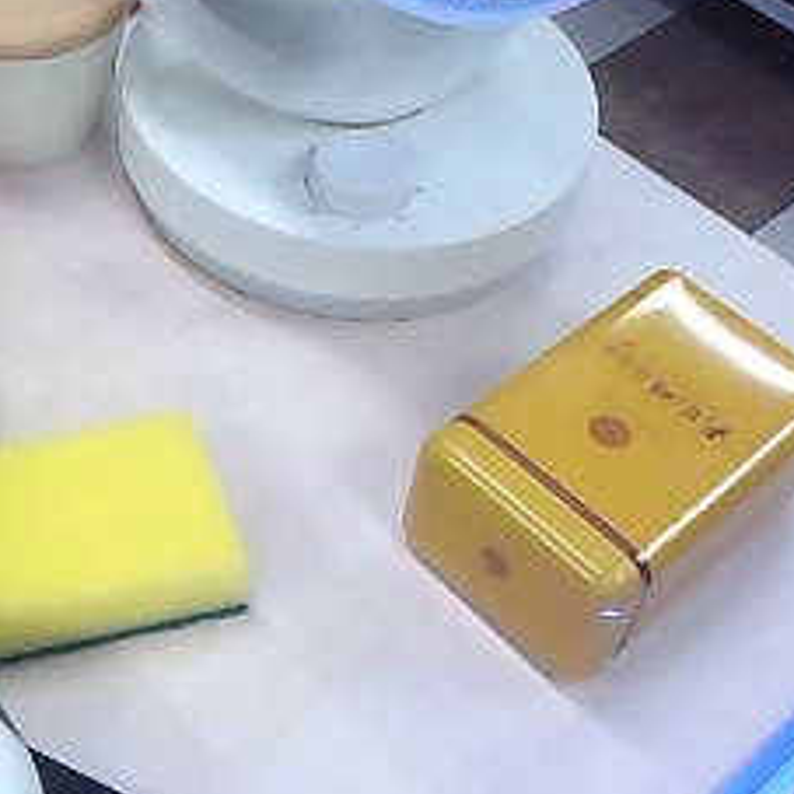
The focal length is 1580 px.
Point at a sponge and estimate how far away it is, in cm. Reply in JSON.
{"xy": [92, 533], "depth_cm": 53.4}
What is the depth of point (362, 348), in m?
0.640
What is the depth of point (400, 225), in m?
0.620
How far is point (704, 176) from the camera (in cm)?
190.3
